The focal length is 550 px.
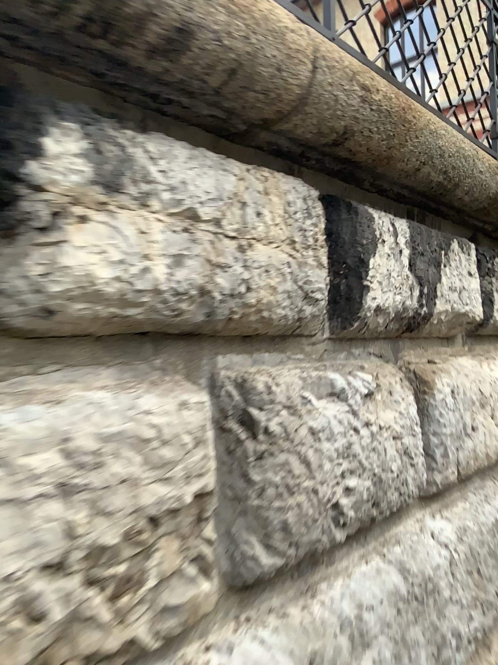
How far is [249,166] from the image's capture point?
1022 mm

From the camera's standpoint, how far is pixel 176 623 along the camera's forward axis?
831mm

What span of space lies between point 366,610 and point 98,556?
2.14ft

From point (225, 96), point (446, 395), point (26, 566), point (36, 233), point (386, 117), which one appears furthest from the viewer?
point (446, 395)

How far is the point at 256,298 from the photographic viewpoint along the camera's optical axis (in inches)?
39.8

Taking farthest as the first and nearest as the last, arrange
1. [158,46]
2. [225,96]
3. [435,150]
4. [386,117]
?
[435,150], [386,117], [225,96], [158,46]

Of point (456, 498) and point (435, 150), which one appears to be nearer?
point (435, 150)

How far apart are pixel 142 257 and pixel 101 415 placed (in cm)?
24

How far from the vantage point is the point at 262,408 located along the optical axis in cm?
99

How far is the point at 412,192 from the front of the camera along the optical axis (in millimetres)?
1637

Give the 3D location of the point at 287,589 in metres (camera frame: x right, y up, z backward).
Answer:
(0.08, -0.50, -1.05)

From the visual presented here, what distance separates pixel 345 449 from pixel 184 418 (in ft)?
1.45

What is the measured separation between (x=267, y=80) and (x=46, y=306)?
0.53 m

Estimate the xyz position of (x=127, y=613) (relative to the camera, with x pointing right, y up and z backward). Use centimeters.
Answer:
(-16, -39, -75)

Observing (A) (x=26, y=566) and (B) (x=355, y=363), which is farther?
(B) (x=355, y=363)

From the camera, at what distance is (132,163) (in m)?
0.81

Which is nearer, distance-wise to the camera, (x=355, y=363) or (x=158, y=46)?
(x=158, y=46)

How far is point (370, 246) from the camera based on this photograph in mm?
1336

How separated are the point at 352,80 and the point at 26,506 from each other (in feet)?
3.07

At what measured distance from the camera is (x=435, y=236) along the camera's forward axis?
1.63 m

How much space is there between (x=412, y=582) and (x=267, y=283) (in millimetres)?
776

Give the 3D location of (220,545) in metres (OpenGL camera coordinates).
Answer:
(-0.05, -0.37, -0.93)

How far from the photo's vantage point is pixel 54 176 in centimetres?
72
